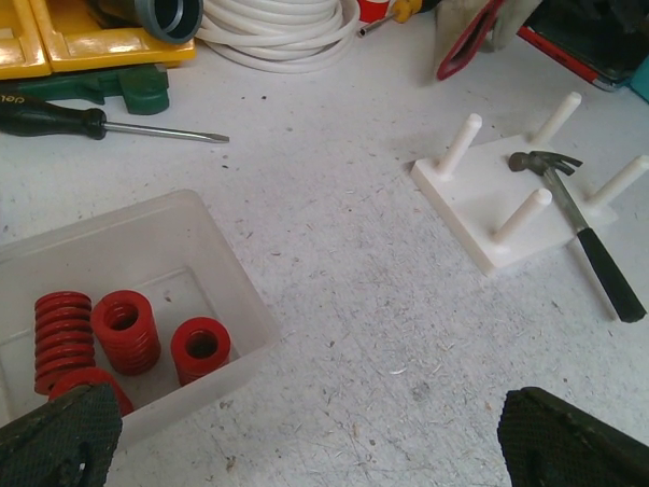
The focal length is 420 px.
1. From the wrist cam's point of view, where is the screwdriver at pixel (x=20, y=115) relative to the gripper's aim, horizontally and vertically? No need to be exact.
Shift 22 centimeters left and 4 centimeters up.
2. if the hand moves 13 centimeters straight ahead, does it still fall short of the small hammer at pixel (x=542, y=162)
yep
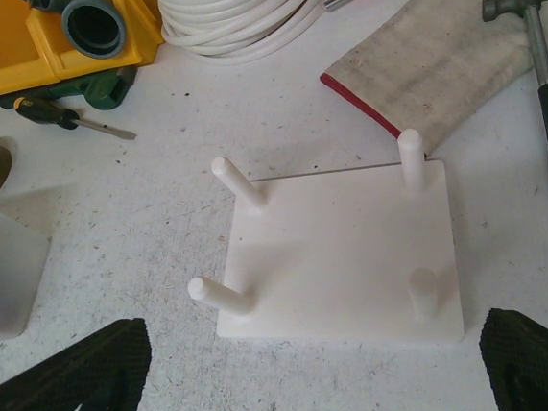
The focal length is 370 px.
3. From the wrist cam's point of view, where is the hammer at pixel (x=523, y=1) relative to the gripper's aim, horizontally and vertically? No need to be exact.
Shift 15 centimeters right and 8 centimeters up.
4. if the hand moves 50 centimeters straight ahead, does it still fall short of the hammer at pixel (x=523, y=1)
nope
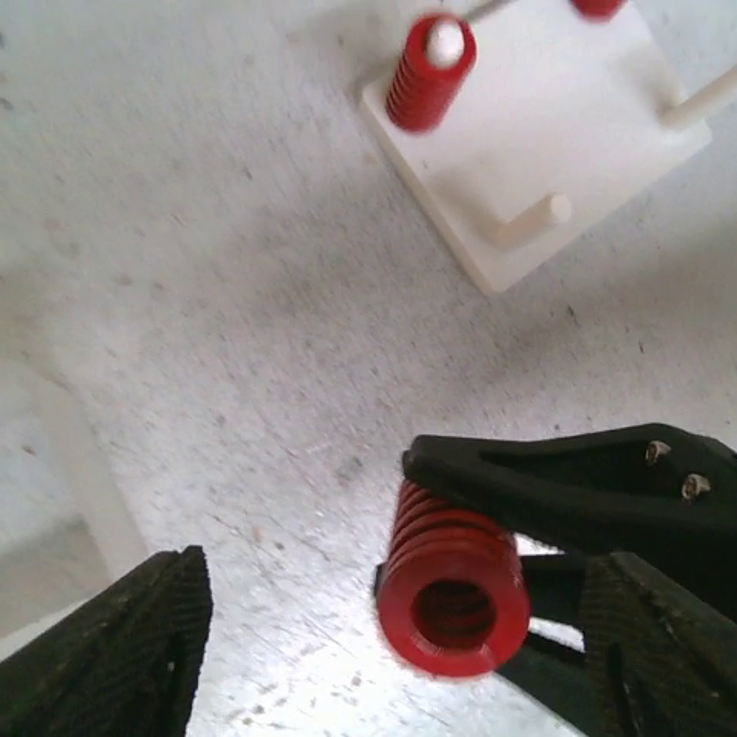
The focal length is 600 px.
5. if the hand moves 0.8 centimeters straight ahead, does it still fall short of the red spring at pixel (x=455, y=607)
yep
